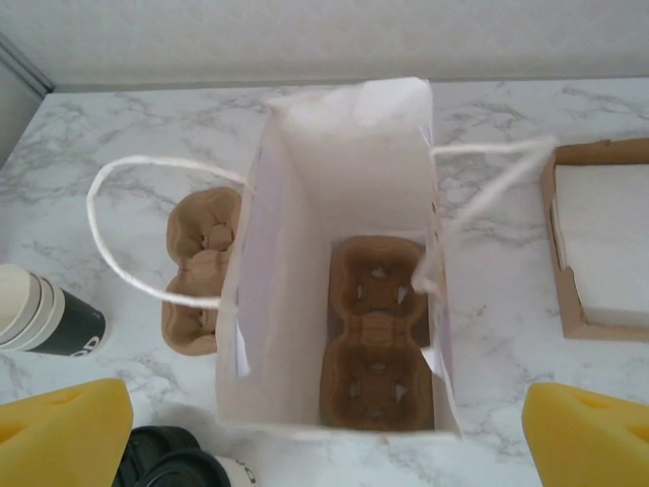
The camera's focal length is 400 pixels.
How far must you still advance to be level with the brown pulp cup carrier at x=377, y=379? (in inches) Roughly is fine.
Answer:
Something like 10 inches.
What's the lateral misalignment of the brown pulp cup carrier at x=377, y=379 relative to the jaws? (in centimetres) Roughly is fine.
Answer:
For the brown pulp cup carrier at x=377, y=379: 5 centimetres to the right.
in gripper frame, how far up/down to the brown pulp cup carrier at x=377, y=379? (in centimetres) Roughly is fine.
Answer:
The TCP, moving up or down in the gripper's frame to center on the brown pulp cup carrier at x=377, y=379, needs to go 24 centimetres down.
